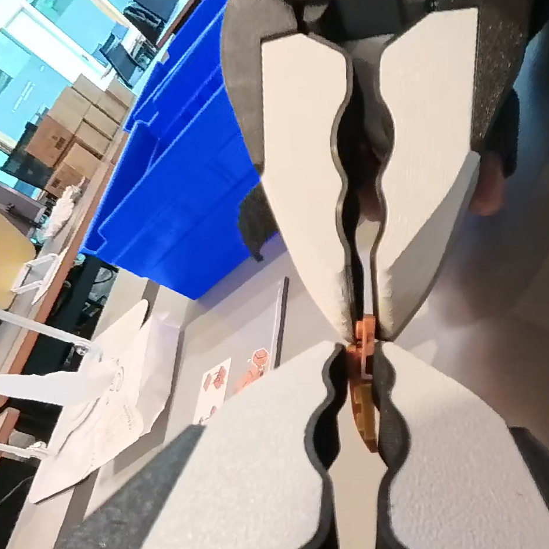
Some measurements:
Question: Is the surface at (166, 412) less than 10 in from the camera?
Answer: no

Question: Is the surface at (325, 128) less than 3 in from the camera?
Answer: no

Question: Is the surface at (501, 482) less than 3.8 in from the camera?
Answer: yes

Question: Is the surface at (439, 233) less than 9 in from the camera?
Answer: yes

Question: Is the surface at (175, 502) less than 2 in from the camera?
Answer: no

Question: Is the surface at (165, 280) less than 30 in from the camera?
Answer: yes

